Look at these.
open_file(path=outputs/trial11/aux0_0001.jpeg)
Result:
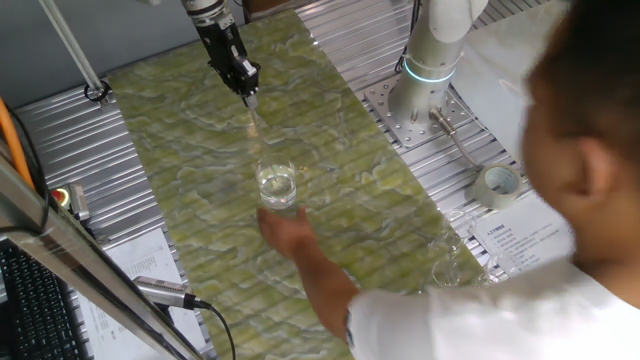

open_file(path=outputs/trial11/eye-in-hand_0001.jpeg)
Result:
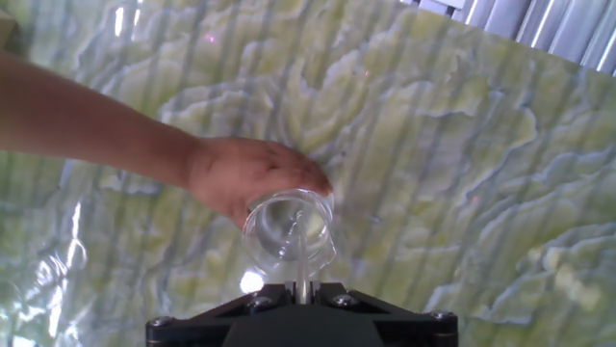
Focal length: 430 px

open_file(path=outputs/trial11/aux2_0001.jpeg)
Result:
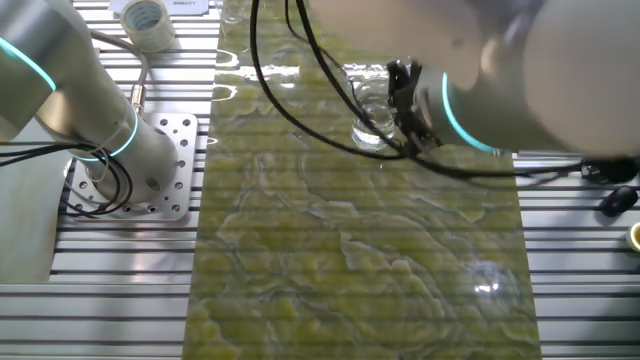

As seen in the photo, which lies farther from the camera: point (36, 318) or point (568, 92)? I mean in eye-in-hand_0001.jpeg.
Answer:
point (36, 318)
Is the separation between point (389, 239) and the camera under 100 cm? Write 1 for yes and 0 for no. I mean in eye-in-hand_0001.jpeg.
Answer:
1
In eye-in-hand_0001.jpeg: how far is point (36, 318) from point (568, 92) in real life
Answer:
~77.8 cm
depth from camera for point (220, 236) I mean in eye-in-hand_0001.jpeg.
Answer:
~58.6 cm
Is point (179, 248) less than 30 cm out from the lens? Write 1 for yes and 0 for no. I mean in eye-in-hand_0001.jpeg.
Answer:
0
